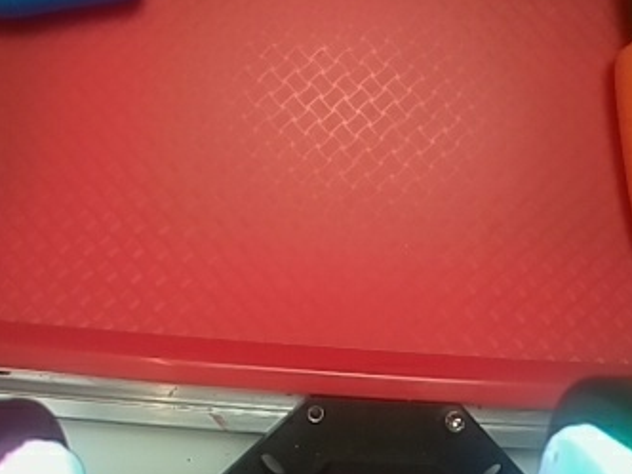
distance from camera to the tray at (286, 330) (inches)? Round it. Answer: about 12 in
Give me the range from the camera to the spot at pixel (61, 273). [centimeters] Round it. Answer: about 29 cm
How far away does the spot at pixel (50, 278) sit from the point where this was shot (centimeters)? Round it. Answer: about 29 cm
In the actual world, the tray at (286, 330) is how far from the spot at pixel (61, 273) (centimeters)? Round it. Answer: about 11 cm
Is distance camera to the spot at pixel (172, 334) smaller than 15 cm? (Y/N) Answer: N
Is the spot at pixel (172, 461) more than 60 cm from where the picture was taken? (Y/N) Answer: N
